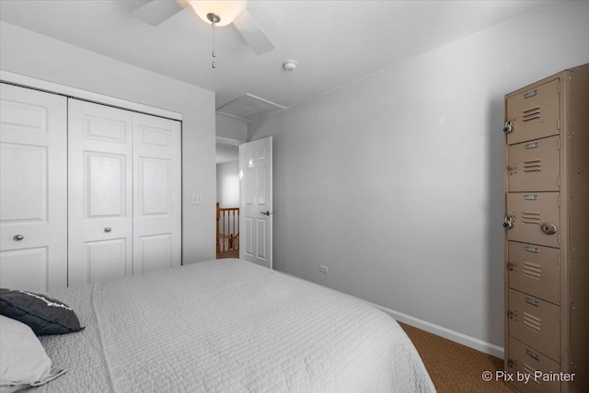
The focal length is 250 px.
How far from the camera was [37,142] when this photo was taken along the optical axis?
1990 mm

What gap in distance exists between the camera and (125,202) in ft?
8.02

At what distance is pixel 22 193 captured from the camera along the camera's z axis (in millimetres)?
1939

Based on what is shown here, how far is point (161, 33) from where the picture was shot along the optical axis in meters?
2.00

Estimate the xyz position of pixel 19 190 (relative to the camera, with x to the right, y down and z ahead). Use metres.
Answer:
(-2.15, -0.04, 1.93)

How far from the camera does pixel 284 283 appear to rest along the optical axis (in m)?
1.56

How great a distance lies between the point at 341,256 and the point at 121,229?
2357 millimetres

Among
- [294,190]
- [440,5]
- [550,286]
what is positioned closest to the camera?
[550,286]

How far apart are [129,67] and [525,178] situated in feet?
11.3

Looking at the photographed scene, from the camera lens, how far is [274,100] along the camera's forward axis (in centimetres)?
332

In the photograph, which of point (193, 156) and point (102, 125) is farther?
point (193, 156)

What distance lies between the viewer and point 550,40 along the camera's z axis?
5.50 feet

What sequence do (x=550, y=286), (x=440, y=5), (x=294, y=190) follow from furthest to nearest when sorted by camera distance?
(x=294, y=190) > (x=440, y=5) > (x=550, y=286)

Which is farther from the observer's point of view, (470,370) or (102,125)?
(102,125)

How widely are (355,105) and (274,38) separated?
118cm

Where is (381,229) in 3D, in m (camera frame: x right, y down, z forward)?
(0.91, 0.35, 2.56)

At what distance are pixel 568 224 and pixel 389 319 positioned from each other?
114 centimetres

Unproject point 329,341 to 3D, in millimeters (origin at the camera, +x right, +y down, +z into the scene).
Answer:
(135, 556, 940)

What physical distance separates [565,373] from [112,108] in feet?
12.6

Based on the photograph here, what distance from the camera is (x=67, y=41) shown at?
2117mm

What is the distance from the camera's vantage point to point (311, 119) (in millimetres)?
3254

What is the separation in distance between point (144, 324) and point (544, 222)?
217cm

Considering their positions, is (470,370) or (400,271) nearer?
(470,370)
